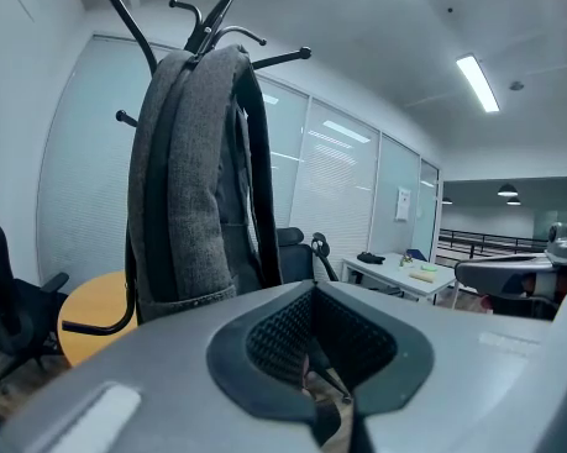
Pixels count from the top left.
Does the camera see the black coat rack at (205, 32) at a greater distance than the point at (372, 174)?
no
